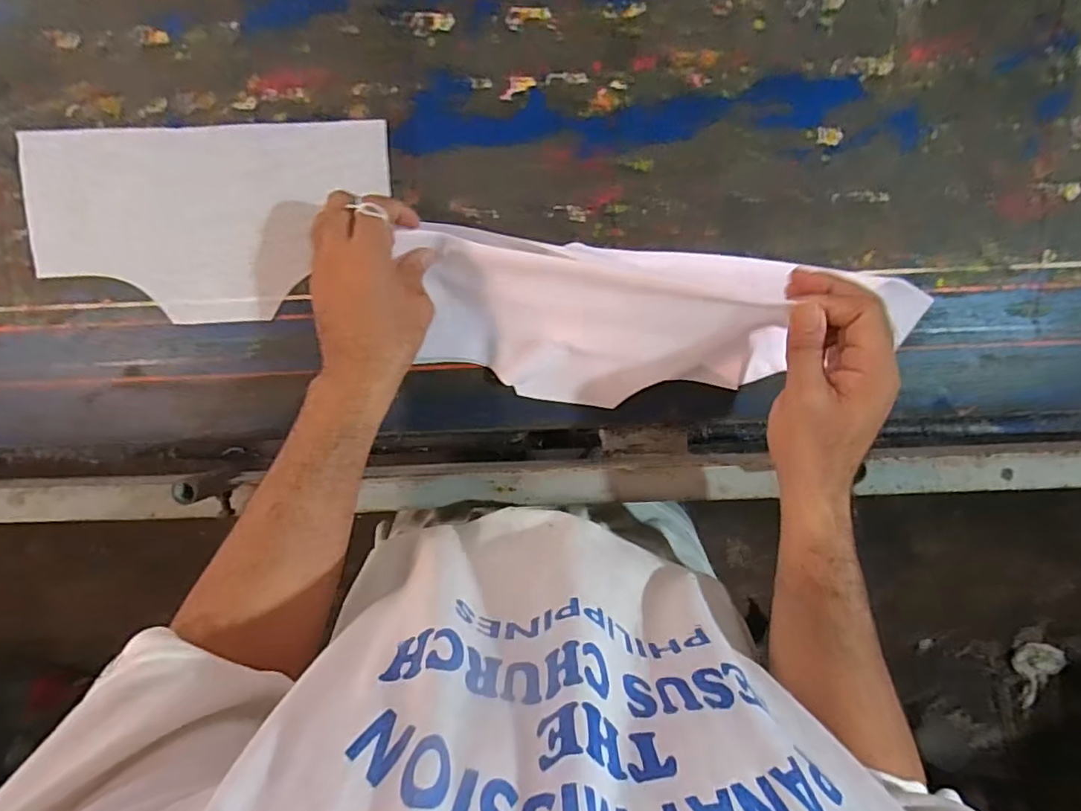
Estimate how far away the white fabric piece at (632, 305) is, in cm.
45.1
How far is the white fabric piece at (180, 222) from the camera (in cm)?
47.1
